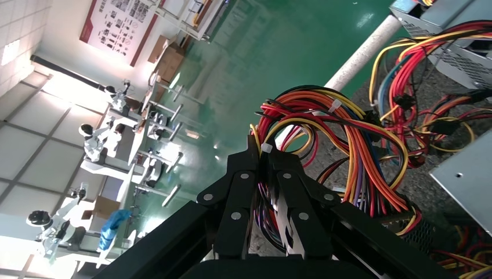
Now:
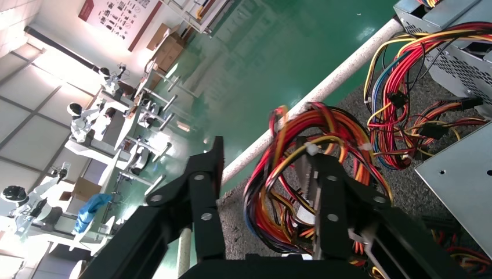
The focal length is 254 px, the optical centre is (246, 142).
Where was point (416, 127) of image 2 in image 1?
[426, 125]
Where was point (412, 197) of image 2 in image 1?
[430, 193]
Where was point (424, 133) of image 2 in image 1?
[436, 130]
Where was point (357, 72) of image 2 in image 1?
[360, 72]
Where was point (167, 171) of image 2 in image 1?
[182, 180]
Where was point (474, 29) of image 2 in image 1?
[474, 28]
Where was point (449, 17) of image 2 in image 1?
[447, 16]
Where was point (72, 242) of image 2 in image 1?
[98, 259]
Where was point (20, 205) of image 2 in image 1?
[46, 228]
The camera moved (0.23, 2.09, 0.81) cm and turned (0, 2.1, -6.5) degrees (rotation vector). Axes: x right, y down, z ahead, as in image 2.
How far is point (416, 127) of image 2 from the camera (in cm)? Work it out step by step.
Same point in image 1: (426, 125)
Lens distortion: small
Without the rotation = (426, 125) rotated by (0, -2.1, 6.5) degrees = (413, 145)
Shift in y = 145 - 127 = 18 px
Pixels from centre = 145 - 142 = 3 px
Depth = (focal length * move down - pixels from centre * move ahead) / shift = (254 * 2.09 - 3 * 0.81) / 18 = (530.86 - 2.43) / 18 = 528.43 / 18 = 29.4 cm
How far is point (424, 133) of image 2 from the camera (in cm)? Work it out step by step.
Same point in image 1: (436, 130)
Lens distortion: small
Without the rotation = (436, 130) rotated by (0, -2.1, 6.5) degrees = (422, 151)
Shift in y = 151 - 133 = 18 px
Pixels from centre = 151 - 142 = 9 px
Depth = (focal length * move down - pixels from centre * move ahead) / shift = (254 * 2.09 - 9 * 0.81) / 18 = (530.86 - 7.29) / 18 = 523.57 / 18 = 29.1 cm
